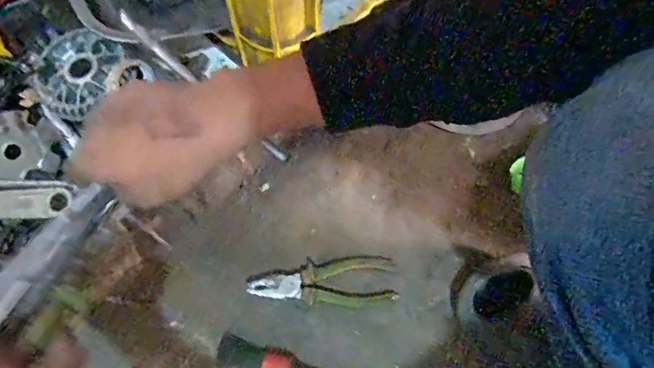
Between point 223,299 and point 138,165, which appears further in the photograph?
point 223,299

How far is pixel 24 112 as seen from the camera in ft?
1.44

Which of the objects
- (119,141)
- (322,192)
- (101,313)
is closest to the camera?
(119,141)

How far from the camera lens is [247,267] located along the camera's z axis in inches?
21.28

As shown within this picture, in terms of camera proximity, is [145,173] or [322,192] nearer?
[145,173]

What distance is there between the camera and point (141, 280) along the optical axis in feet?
1.70

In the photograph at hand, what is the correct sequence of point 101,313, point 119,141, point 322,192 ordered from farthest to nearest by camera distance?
1. point 322,192
2. point 101,313
3. point 119,141

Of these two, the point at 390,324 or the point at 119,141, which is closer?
the point at 119,141

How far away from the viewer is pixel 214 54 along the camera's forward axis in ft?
1.69

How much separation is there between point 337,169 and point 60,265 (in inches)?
13.23

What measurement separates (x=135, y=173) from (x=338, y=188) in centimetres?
32.7

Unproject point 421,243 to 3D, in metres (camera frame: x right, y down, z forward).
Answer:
(0.117, 0.073, 0.563)

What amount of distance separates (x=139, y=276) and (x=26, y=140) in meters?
0.18

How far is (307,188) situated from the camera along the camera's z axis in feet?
1.90

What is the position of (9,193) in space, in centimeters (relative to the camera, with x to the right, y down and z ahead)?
(-27.6, 0.8, 39.9)

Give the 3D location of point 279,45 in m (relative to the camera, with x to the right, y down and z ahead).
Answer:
(-0.045, -0.132, 0.437)

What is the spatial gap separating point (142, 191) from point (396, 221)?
0.35 metres

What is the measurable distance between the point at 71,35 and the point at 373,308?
43.1cm

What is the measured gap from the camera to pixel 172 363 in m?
0.50

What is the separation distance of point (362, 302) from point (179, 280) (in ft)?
0.69

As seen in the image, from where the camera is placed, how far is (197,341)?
0.51 m

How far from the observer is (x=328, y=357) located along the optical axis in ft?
1.68

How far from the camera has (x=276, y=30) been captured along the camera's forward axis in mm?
423
